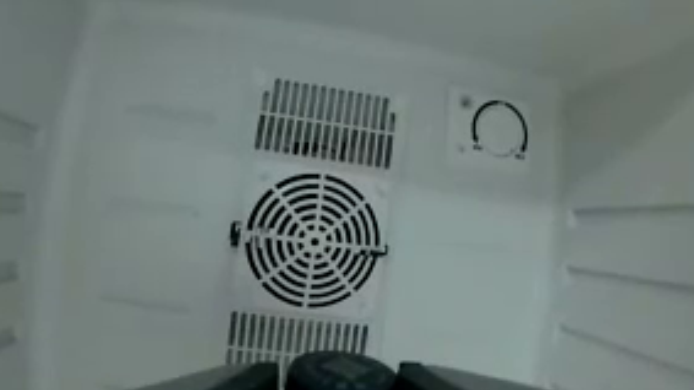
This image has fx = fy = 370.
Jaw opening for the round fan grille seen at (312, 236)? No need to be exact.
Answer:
0.08 meters.
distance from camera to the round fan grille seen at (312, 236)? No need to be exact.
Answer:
0.23 meters.
